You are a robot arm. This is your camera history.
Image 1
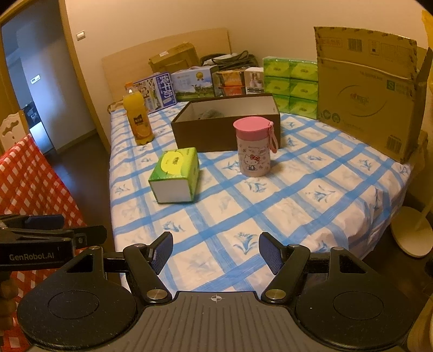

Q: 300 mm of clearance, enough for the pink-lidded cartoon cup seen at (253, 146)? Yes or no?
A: Yes
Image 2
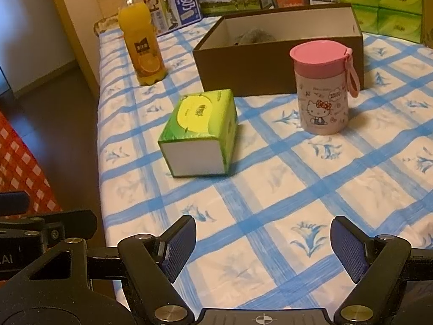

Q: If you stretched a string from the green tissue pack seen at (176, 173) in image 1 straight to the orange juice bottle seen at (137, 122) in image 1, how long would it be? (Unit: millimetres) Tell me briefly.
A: 445 mm
